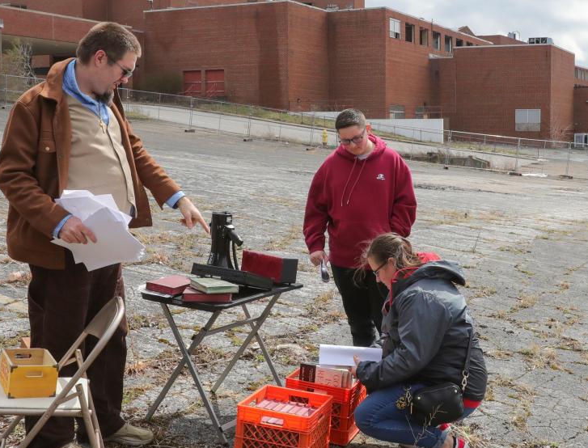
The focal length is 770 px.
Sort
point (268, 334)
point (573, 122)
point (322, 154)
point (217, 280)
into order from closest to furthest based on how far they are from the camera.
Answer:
point (217, 280) → point (268, 334) → point (322, 154) → point (573, 122)

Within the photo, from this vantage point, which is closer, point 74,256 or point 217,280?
point 74,256

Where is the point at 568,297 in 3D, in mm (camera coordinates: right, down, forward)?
(3002, 799, 8475)

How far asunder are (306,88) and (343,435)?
47011mm

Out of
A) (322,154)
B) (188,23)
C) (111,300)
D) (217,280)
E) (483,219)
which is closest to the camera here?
(111,300)

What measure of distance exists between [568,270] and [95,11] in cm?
4895

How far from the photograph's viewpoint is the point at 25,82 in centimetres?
3757

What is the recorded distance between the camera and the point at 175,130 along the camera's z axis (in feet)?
115

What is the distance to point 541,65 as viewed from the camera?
177 feet

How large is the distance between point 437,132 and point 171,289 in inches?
1419

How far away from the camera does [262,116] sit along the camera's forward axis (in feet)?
135

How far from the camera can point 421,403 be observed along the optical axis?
398cm

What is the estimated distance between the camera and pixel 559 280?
9.33m

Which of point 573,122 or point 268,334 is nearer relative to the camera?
point 268,334

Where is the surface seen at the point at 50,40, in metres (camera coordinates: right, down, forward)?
(-14.02, -10.55, 44.45)

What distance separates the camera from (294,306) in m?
7.34

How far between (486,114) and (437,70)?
5047 mm

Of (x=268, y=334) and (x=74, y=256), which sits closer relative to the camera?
(x=74, y=256)

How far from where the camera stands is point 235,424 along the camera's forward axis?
423 centimetres

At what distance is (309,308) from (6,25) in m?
39.8

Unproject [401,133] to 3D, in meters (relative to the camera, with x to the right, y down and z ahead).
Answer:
(6.32, -5.30, 45.52)

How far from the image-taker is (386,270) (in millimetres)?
4208

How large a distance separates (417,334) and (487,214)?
11.5m
